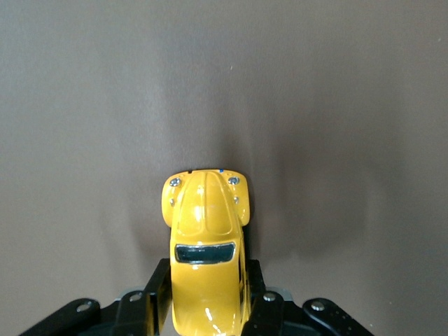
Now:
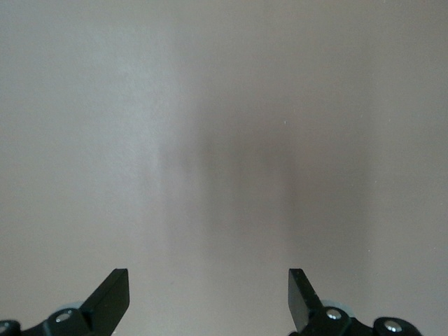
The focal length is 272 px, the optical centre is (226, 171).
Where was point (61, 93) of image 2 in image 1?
out of view
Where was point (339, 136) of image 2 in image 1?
out of view
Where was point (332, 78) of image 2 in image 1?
out of view
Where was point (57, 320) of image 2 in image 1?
on the gripper
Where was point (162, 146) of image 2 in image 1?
out of view
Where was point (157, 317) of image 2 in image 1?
out of view
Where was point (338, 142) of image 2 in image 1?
out of view
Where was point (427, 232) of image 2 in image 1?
out of view
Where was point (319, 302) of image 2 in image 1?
on the gripper
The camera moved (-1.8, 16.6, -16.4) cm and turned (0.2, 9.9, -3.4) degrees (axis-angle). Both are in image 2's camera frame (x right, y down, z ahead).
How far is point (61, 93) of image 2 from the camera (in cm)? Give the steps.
Same point in image 1: out of view, so can't triangulate
Depth by eye ≈ 30.2 cm
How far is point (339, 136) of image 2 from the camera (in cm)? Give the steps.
Same point in image 1: out of view, so can't triangulate
Depth by eye ≈ 35.6 cm
